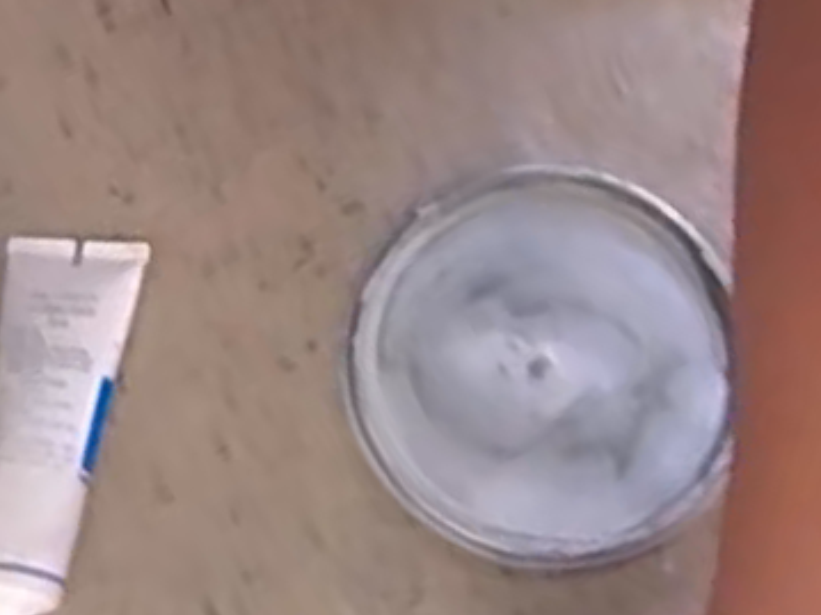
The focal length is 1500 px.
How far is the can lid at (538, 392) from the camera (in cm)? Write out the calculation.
Endpoints: (538, 165), (538, 570)
True size ≈ 14.5 cm
Apparent size = 570 - 165 = 405 px
Distance from the camera = focal length * true size / apparent size = 1500 * 14.5 / 405 = 53.7 cm
